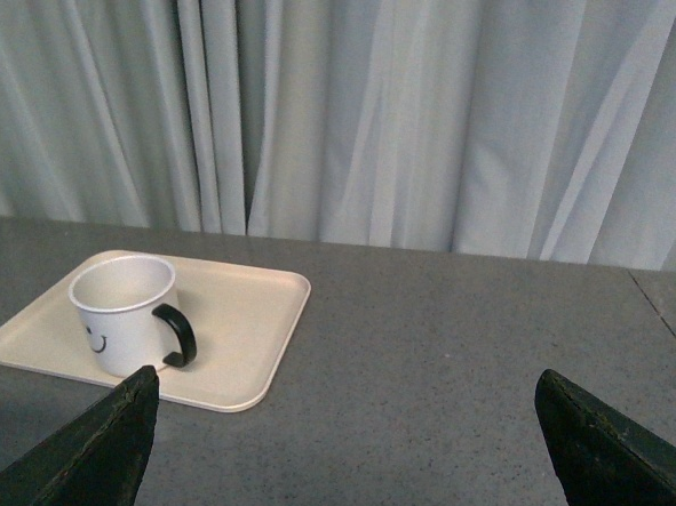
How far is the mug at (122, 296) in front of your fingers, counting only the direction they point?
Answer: 0.314 meters.
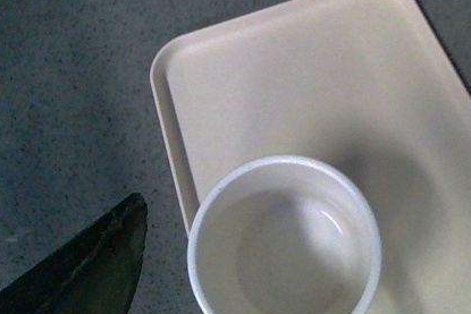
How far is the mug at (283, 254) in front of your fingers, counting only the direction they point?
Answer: 0.132 meters.
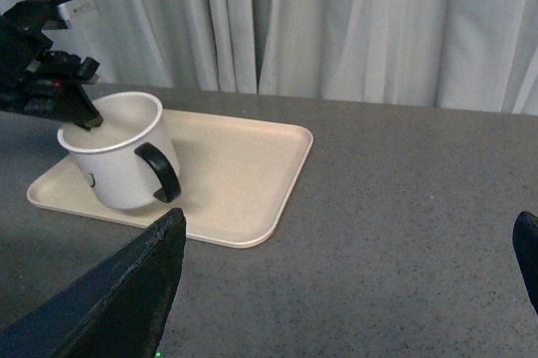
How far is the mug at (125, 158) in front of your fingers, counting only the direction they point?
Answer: 0.240 meters.
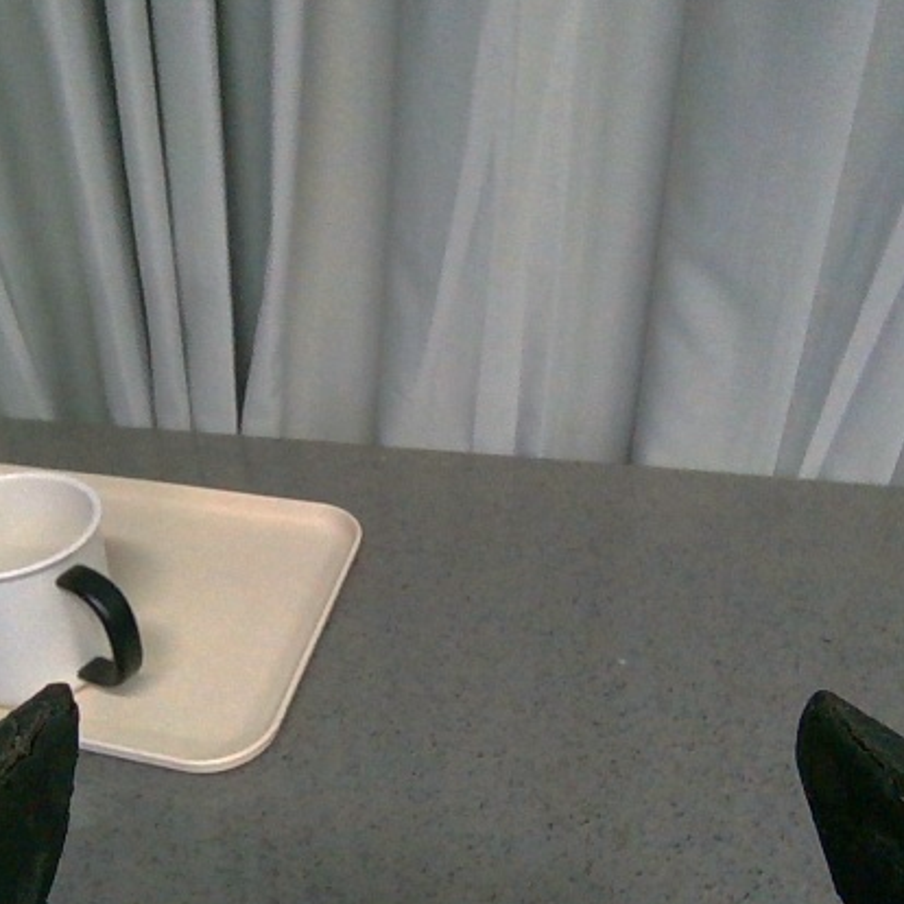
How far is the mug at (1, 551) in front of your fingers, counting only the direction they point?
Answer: 0.311 meters.
